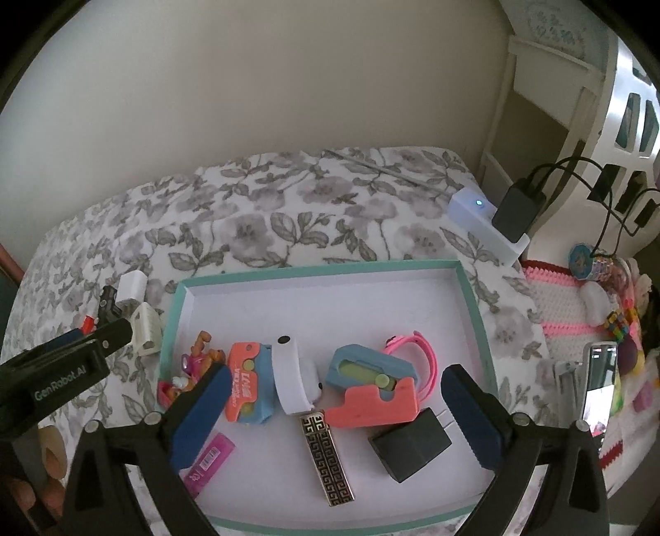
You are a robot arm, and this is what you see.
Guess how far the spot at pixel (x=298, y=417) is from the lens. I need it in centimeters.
19.1 centimeters
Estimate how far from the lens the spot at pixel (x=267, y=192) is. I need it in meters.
0.336 meters
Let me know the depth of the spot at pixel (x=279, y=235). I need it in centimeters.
29.1 centimeters
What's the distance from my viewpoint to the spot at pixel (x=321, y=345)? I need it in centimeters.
22.3 centimeters
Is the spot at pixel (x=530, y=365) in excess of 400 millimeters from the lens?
nope
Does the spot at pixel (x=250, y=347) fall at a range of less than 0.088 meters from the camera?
nope
